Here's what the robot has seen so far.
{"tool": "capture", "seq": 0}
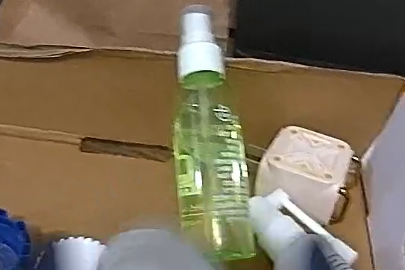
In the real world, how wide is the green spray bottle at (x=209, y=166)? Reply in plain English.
roughly 3.2 centimeters
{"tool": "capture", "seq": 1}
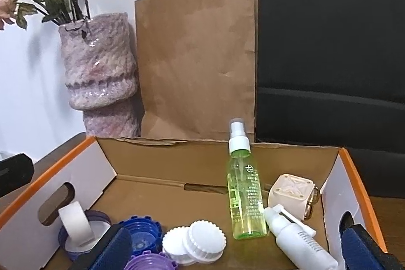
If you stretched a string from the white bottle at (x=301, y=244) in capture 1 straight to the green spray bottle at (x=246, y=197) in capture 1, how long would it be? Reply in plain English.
~6.7 centimeters
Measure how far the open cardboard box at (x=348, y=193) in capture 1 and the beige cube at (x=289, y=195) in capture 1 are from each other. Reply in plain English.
It's about 6.3 centimeters.
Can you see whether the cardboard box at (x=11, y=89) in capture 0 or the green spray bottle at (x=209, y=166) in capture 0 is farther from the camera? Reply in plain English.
Looks like the cardboard box.
